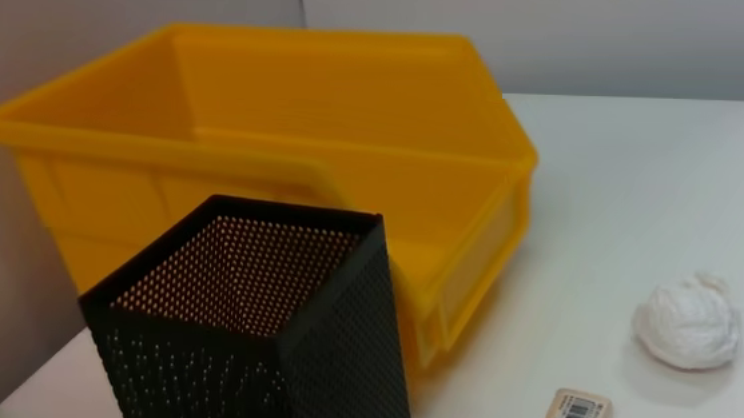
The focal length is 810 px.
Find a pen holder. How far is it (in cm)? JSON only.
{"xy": [246, 335], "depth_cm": 22.5}
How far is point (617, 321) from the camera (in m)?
0.386
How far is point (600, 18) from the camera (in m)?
0.641
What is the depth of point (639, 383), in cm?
34.8
